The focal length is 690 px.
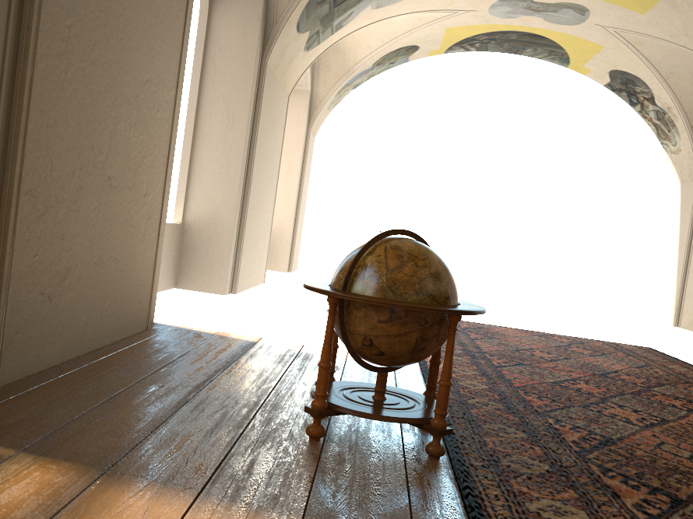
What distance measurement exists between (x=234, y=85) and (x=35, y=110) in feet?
24.6

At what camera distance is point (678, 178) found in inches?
821

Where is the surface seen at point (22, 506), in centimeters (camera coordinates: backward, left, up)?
(-294, 140, -107)

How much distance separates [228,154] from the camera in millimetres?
11909

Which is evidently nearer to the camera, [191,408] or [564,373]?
[191,408]

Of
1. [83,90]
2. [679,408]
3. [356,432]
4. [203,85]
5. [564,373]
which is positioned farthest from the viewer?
[203,85]

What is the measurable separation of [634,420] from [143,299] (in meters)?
5.04

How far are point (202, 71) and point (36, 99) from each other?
758 centimetres

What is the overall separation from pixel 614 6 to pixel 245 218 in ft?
33.2

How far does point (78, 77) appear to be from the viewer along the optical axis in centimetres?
519

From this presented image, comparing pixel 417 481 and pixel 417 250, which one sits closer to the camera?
pixel 417 481

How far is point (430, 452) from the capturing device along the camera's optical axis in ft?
14.5

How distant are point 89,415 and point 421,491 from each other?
212cm

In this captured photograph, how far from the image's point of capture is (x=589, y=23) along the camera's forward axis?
17.5m

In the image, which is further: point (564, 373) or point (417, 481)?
point (564, 373)

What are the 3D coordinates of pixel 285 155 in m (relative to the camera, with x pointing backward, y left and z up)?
(-19.75, 1.75, 2.99)

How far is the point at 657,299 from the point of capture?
21223mm

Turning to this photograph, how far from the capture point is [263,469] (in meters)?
3.83

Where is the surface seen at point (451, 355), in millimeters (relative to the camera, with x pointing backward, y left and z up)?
(-4423, -668, -617)

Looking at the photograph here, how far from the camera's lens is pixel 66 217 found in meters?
5.32

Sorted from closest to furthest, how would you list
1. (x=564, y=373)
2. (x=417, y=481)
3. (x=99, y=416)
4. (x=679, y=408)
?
(x=417, y=481) → (x=99, y=416) → (x=679, y=408) → (x=564, y=373)

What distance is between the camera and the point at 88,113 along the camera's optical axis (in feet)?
17.9

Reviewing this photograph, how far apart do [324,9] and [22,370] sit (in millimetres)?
10289
